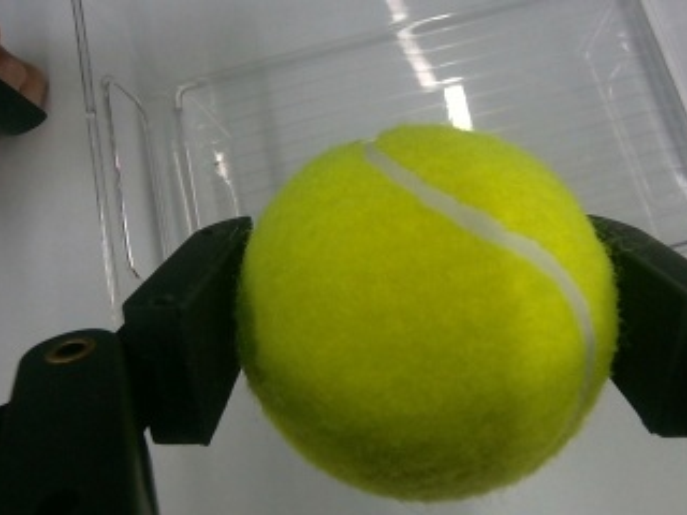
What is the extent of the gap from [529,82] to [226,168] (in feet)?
0.537

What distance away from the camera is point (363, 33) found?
25.5cm

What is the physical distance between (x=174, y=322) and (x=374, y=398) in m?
0.030

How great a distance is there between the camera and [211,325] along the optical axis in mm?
76

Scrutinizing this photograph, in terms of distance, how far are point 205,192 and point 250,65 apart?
7.5 cm

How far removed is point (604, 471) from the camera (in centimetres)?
19.6

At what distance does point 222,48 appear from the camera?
0.263 metres

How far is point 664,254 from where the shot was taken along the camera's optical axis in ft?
0.251

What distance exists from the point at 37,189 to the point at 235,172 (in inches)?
4.26

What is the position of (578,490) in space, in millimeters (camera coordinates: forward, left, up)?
(196, -103, -102)

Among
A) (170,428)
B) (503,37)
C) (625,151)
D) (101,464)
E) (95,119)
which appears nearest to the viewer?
(101,464)

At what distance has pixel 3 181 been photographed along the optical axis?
0.265m

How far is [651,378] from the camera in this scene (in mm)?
72

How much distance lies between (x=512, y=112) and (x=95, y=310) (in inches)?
9.18

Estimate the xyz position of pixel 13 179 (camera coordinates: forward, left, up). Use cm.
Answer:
(26.4, 17.7, 4.2)

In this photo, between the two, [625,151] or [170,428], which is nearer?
[170,428]

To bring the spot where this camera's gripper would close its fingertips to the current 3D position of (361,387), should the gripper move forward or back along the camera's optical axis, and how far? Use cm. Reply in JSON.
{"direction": "back", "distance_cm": 5.0}

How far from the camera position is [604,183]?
0.219 metres

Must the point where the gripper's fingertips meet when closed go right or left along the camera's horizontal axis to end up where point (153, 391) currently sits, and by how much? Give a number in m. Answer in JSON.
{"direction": "left", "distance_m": 0.046}

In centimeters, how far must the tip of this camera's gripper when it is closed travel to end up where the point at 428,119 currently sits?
15.1

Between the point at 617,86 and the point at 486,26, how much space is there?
0.247ft

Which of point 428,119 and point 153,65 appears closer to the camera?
point 428,119

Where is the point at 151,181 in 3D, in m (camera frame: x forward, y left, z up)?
(0.251, 0.100, 0.040)

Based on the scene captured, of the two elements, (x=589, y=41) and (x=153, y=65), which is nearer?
(x=589, y=41)

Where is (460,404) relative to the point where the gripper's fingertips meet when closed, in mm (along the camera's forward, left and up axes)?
(-53, 3, -12)

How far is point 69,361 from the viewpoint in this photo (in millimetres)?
67

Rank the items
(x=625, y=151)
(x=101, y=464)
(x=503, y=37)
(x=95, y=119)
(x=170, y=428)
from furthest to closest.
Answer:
(x=95, y=119) > (x=503, y=37) > (x=625, y=151) > (x=170, y=428) > (x=101, y=464)
